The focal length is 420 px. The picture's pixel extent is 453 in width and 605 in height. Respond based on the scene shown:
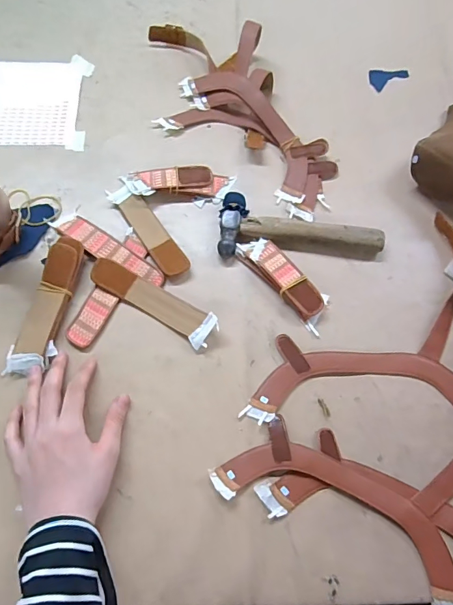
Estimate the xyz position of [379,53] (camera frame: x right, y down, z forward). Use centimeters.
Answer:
(22.4, -36.4, 61.7)

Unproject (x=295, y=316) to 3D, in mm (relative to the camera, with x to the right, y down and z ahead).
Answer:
(74, 15, 458)

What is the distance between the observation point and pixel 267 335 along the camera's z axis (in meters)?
0.45

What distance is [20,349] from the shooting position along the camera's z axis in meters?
0.43

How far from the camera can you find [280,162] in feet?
1.75

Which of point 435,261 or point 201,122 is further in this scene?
point 201,122

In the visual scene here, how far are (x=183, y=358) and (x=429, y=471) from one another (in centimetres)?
26.1

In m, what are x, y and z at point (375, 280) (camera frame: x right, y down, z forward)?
(0.170, -0.026, 0.481)

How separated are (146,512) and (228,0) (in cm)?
71.0

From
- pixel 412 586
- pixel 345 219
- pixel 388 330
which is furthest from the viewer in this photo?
pixel 345 219

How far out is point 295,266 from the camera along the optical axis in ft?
1.53

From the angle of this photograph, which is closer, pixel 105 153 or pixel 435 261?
pixel 435 261

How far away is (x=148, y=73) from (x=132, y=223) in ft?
0.78

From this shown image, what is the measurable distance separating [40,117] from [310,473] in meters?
0.54

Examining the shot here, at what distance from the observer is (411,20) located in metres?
0.65

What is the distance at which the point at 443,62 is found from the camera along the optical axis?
2.017 feet

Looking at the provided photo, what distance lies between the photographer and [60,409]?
1.297ft

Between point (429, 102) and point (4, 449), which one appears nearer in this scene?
point (4, 449)

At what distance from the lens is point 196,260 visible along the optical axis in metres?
0.49

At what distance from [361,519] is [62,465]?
0.27m

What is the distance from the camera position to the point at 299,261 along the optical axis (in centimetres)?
48.4

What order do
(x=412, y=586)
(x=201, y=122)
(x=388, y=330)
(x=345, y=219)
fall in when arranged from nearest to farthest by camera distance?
(x=412, y=586) → (x=388, y=330) → (x=345, y=219) → (x=201, y=122)

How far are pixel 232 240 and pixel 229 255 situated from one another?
18mm
